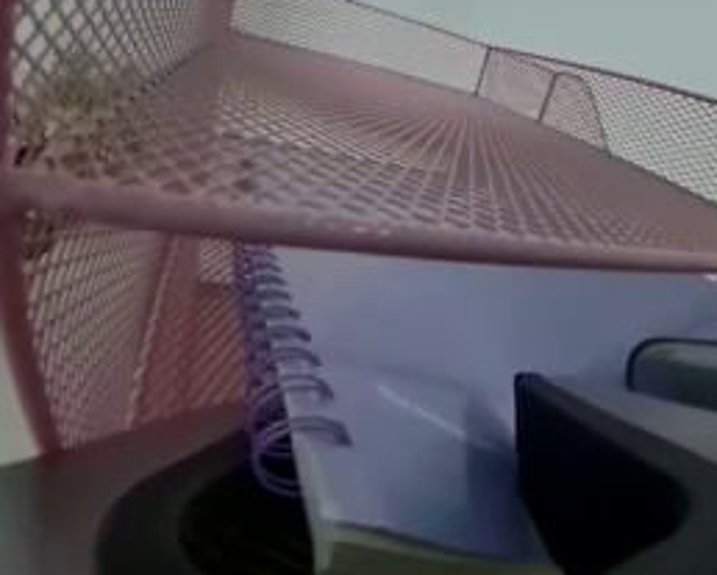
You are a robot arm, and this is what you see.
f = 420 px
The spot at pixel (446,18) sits 45.8 cm from the camera.
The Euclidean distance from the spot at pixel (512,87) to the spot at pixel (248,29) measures 24.0 cm.
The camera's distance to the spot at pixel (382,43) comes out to 30.3 cm.
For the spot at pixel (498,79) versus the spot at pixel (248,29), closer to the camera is the spot at pixel (248,29).
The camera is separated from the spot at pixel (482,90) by 34.2 cm.
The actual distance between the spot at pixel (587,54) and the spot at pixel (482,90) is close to 34.8 cm.
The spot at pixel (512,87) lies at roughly 33.8 cm from the camera.
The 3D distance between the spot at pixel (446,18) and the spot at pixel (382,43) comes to 23.4 cm.
